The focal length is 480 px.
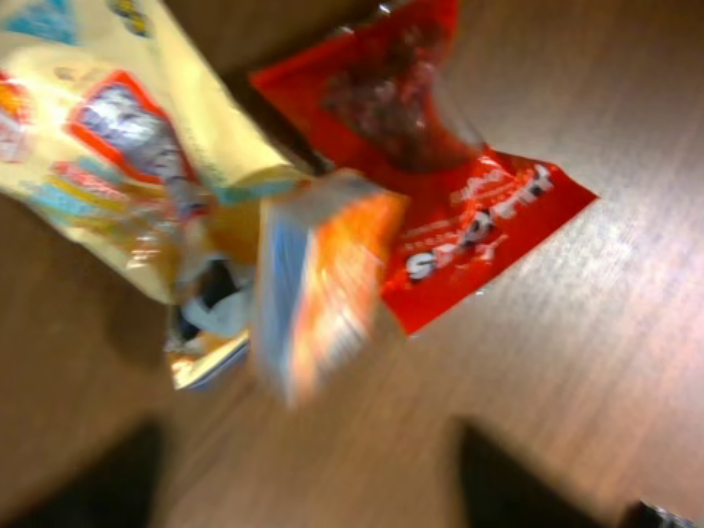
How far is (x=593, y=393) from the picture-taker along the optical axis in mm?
355

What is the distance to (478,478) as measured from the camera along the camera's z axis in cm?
7.5

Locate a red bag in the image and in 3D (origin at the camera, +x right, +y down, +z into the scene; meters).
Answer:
(458,162), at (0.049, -0.048, 0.228)

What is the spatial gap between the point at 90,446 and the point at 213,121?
0.20 meters

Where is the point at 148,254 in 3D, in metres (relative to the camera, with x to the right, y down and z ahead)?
(-0.104, -0.005, 0.235)

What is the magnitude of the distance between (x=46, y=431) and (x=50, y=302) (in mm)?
76

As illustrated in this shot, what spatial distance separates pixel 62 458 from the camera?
258 mm

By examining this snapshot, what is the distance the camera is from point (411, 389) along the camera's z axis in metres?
0.31

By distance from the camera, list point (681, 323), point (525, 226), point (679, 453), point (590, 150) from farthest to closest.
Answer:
1. point (679, 453)
2. point (681, 323)
3. point (590, 150)
4. point (525, 226)

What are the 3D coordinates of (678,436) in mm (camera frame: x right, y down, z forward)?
(247, 131, 384)

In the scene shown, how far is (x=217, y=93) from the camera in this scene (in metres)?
0.23

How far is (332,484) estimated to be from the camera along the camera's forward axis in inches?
12.20

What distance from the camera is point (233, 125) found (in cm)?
23.5

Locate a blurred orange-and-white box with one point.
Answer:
(319,279)

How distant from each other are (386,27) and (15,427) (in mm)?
293

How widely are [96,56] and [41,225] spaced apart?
98 mm

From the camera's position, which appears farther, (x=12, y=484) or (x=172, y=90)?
(x=12, y=484)

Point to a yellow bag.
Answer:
[62, 132]

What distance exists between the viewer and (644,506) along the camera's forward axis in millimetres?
388

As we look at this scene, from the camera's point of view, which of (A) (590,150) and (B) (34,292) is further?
(A) (590,150)
